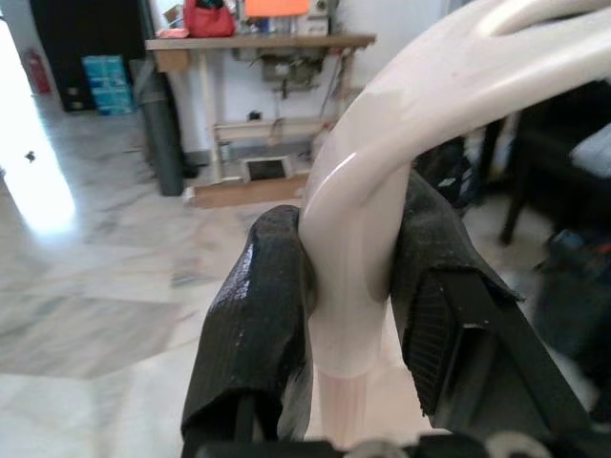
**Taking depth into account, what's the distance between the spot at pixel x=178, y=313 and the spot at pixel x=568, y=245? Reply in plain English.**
The Euclidean distance from the spot at pixel x=178, y=313 to the spot at pixel x=568, y=245 measures 1095 mm.

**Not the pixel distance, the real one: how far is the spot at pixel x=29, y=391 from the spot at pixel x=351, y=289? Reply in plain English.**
The straight-line distance between the spot at pixel x=29, y=391 and the spot at pixel x=351, y=289 is 1159 mm.

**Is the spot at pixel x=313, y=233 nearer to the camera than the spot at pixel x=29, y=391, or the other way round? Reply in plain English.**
The nearer to the camera, of the spot at pixel x=29, y=391 and the spot at pixel x=313, y=233, is the spot at pixel x=313, y=233.

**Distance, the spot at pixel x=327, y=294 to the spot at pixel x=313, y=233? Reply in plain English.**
The spot at pixel x=327, y=294 and the spot at pixel x=313, y=233 are 17 mm apart.

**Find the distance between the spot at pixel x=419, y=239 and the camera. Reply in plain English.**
In camera coordinates, the spot at pixel x=419, y=239 has a depth of 70 mm.

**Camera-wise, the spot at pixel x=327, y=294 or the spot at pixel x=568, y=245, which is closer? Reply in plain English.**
Comparing how far the spot at pixel x=327, y=294 and the spot at pixel x=568, y=245 are from the camera, the nearer is the spot at pixel x=327, y=294.

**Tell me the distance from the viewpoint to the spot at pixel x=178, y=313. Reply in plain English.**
Measured from the camera, the spot at pixel x=178, y=313 is 1152 mm away.

